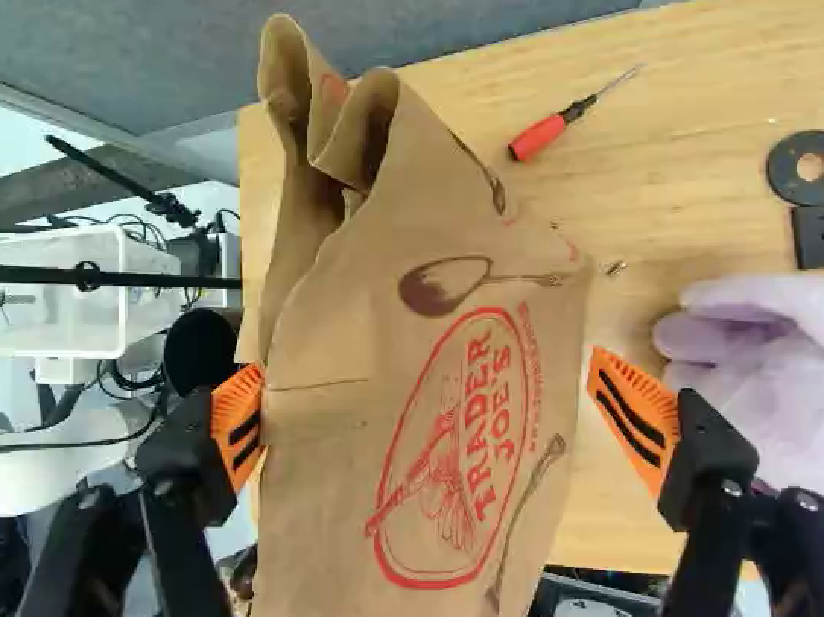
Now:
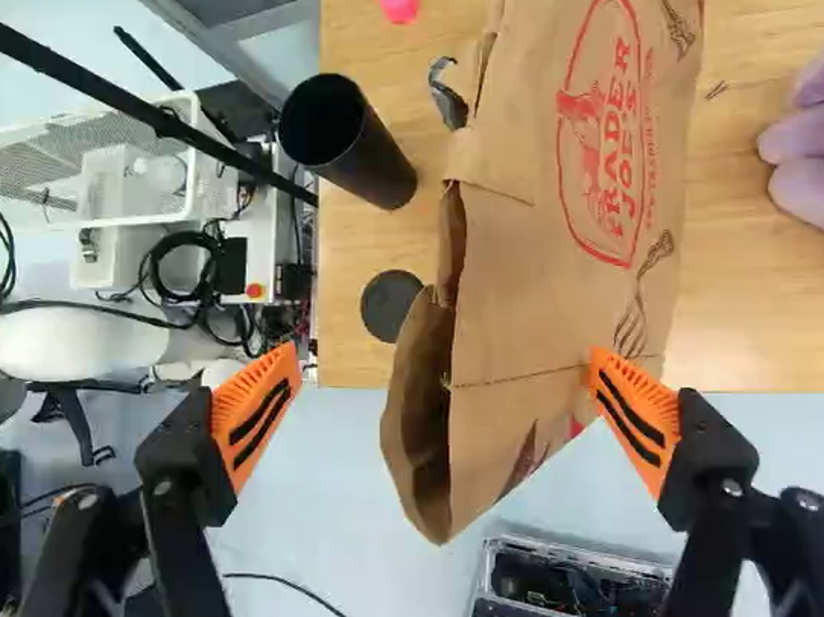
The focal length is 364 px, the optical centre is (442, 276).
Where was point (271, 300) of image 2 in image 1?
hidden
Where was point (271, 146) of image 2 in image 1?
[218, 236]
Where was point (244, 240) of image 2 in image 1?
hidden
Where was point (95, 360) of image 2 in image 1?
[51, 490]
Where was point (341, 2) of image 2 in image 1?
[257, 135]
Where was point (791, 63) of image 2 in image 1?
[694, 242]
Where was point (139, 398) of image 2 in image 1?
hidden
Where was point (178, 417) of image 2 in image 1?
on the gripper
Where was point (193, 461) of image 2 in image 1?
on the gripper
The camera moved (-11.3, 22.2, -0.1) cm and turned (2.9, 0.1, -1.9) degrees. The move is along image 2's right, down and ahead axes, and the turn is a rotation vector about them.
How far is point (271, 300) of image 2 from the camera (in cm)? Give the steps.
Same point in image 1: hidden, so can't triangulate
Depth by eye ≈ 74.5 cm
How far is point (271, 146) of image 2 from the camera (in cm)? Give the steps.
Same point in image 1: (218, 236)
Lens distortion: small
Without the rotation = (218, 236) rotated by (-2.9, -0.1, 1.9) degrees = (219, 247)
Disparity in y = 247 - 146 = 101 px
Pixels from centre = 247 - 276 = -29 px
Depth = (focal length · move down - pixels from centre · move ahead) / disparity = (364 · 22.2 - (-29) · (-0.1)) / 101 = (8080.8 - 2.9) / 101 = 8077.9 / 101 = 80.0 cm
